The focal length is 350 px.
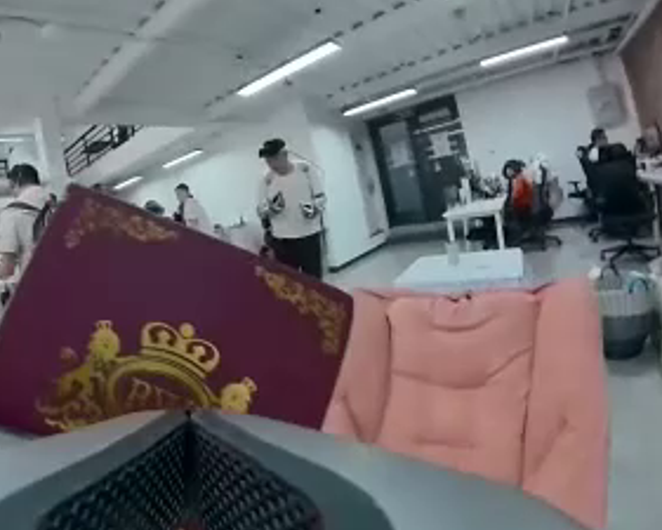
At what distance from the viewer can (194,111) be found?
4.252 metres

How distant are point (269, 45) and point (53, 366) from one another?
396.2 cm

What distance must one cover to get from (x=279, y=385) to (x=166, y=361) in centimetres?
5.5

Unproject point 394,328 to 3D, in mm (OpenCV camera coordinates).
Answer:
(166, 163, 963)

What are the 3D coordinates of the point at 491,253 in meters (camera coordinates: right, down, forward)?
(0.934, -0.057, 2.153)

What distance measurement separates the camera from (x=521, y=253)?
2.040 m

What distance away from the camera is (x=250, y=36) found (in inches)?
117.42

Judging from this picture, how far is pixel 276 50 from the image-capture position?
11.411 ft

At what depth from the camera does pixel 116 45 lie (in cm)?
227.5

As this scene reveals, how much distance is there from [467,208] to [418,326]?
3.549 metres

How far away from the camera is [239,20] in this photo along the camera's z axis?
2613mm

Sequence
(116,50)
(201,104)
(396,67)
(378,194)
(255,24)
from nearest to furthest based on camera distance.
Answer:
(116,50) → (255,24) → (201,104) → (396,67) → (378,194)

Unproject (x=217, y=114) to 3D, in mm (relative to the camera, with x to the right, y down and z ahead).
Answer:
(-1462, -2110, 4488)

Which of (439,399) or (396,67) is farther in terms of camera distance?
(396,67)

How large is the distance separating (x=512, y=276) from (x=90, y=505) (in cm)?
183.1

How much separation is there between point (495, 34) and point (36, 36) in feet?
17.591

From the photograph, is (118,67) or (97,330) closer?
(97,330)

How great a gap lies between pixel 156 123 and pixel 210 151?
113.1cm

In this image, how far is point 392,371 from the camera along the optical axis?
0.943 m

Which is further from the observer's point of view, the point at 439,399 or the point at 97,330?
the point at 439,399

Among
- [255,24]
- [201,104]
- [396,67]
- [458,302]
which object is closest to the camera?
[458,302]

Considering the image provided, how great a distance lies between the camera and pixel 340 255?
18.456ft

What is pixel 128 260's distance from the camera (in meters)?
0.135
